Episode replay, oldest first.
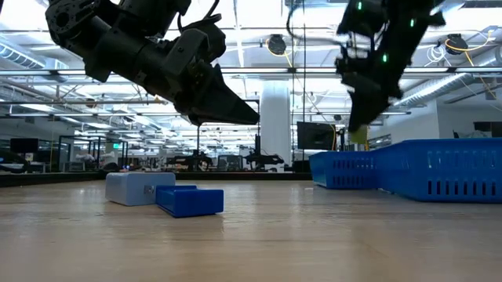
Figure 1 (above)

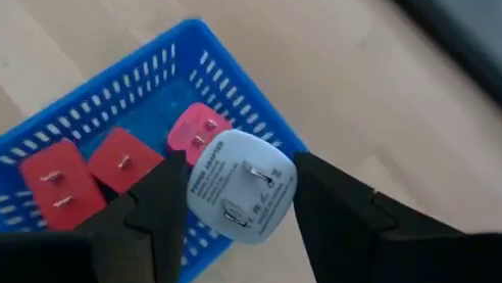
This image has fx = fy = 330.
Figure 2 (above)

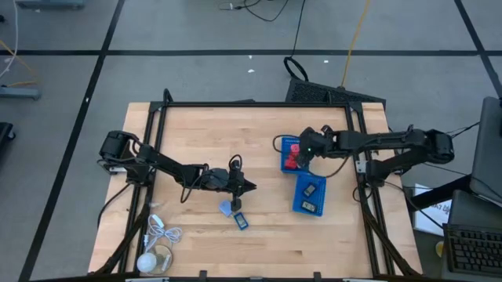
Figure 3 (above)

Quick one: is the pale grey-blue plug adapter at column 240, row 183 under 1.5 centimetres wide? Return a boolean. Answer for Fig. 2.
false
